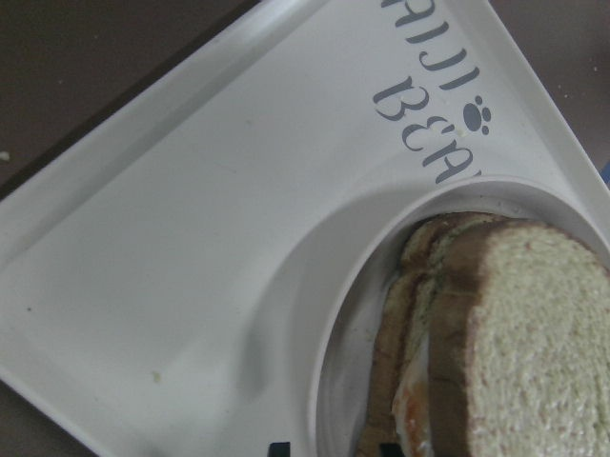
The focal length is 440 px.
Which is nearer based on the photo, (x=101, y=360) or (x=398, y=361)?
(x=101, y=360)

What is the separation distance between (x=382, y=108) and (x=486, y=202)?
71 millimetres

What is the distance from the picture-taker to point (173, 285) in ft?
0.57

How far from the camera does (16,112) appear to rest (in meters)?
0.15

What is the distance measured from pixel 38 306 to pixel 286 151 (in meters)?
0.11

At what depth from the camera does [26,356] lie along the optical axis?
0.482 feet

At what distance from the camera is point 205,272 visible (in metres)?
0.18

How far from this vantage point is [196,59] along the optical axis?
0.18m

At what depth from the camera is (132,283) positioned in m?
0.17

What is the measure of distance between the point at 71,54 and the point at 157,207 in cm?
6.3

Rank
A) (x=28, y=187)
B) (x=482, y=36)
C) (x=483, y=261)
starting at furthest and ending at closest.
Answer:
(x=482, y=36) > (x=483, y=261) > (x=28, y=187)

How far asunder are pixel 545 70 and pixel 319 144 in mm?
160

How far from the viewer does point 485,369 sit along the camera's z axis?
16.2cm

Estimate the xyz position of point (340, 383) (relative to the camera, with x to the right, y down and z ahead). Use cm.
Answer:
(1.5, 6.5, 19.1)

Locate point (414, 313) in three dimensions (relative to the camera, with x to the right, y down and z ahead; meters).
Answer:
(0.047, 0.035, 0.190)

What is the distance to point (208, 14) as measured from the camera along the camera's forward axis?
0.18 metres

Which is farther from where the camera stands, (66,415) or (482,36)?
(482,36)

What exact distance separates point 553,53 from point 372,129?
14.2 cm

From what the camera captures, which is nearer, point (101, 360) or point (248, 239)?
point (101, 360)

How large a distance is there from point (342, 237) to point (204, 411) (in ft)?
0.31

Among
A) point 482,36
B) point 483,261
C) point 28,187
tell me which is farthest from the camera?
point 482,36

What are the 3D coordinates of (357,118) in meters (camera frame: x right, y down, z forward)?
(0.025, -0.053, 0.209)

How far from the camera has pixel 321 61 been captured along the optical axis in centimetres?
20.3
